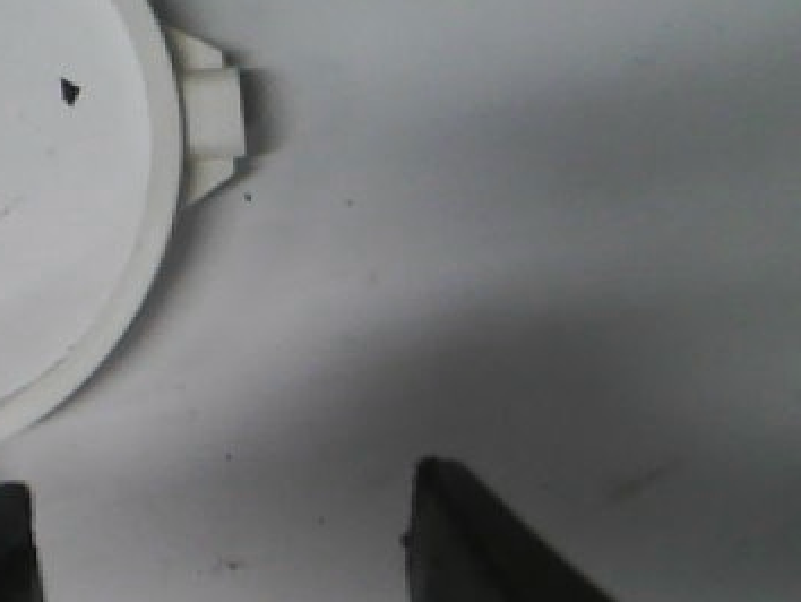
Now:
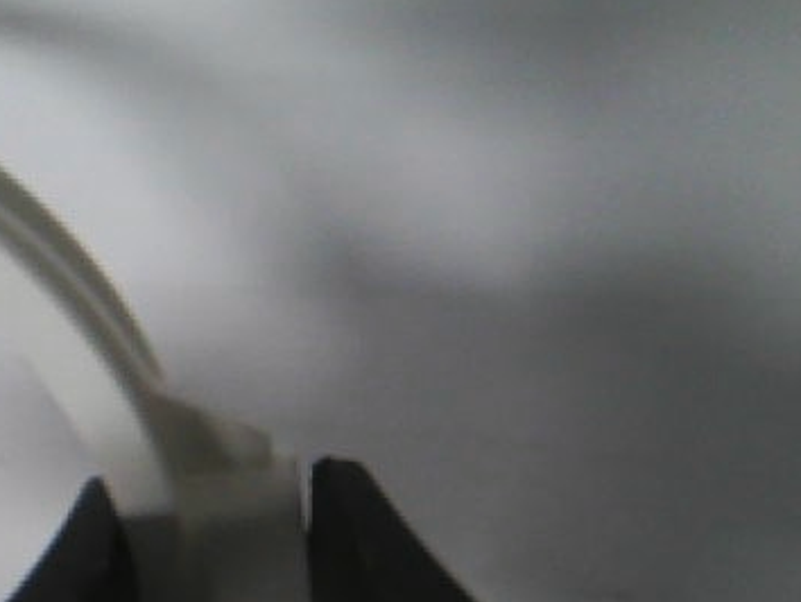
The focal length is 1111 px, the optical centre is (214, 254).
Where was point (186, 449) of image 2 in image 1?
moved
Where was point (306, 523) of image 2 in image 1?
on the gripper
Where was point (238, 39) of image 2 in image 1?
out of view
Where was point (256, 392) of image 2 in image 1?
out of view
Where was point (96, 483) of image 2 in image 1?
on the gripper
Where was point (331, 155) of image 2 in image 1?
out of view
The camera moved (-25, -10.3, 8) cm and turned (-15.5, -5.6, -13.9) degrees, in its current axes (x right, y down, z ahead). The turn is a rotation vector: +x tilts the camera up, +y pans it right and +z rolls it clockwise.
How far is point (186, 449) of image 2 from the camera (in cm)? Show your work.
In image 1: it moved, so can't triangulate
Depth by eye ≈ 10.9 cm
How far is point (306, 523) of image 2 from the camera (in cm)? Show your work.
In image 1: it moves with the camera, so can't triangulate
Depth by eye ≈ 10.2 cm
